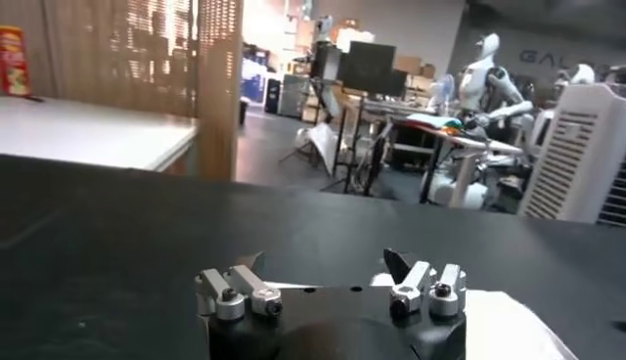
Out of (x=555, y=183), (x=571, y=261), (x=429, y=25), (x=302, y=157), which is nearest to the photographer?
(x=571, y=261)

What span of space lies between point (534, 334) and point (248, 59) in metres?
6.425

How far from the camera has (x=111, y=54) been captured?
3.874 ft

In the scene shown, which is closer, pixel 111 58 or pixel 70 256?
pixel 70 256

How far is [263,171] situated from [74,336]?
2.937m

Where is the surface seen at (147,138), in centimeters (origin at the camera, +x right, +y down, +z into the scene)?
(-43.4, -11.1, 83.3)

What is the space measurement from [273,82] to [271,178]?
3.738 metres

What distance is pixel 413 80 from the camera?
21.310 feet

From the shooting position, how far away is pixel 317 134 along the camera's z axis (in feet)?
11.185

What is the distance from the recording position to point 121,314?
0.292 metres

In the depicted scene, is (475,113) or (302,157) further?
(302,157)

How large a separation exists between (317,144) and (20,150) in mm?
2795

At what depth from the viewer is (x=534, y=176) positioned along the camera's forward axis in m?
1.504

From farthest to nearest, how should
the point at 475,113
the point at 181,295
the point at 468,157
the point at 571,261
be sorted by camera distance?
1. the point at 475,113
2. the point at 468,157
3. the point at 571,261
4. the point at 181,295

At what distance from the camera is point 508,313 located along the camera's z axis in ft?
1.197

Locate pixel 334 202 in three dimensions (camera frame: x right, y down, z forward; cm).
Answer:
(3.8, 4.1, 60.3)

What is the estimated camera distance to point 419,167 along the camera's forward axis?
4.125 meters

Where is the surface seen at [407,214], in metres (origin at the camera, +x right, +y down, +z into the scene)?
(0.178, 0.064, 0.609)

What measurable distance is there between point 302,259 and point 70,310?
0.801 feet

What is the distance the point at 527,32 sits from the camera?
5.912m

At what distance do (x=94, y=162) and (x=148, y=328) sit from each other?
475 millimetres

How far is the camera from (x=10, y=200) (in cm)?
43.8

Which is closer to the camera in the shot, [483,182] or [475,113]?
[475,113]
